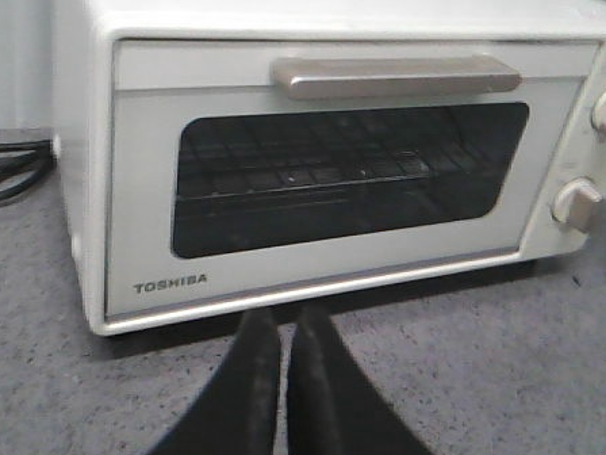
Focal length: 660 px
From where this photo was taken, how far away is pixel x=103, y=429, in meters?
about 0.35 m
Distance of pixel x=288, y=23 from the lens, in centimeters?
about 31 cm
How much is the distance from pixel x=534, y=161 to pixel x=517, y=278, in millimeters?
about 126 mm
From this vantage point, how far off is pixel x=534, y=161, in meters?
about 0.43 m
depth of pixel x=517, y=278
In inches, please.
about 21 in
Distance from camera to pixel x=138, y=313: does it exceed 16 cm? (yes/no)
yes
